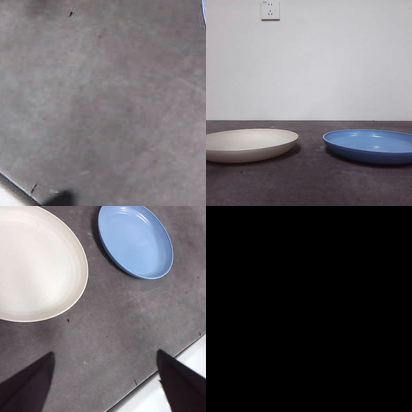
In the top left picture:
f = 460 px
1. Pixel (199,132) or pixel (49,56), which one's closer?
Pixel (199,132)
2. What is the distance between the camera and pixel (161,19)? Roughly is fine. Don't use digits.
Thirty-eight centimetres
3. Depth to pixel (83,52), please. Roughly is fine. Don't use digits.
Forty-two centimetres
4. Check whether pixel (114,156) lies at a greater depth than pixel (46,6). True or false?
False
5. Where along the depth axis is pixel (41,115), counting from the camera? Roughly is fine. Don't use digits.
Forty-two centimetres
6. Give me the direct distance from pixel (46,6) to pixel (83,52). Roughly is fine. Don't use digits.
Seven centimetres
